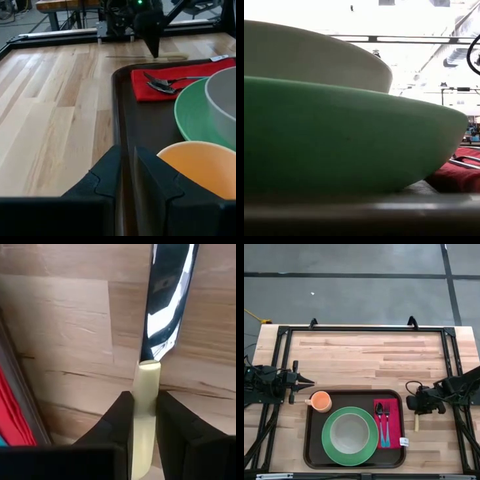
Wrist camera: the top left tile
To touch the cup seen at (215,174), the robot must shift its gripper 8.4 centimetres right, 5.6 centimetres down and 6.7 centimetres forward.
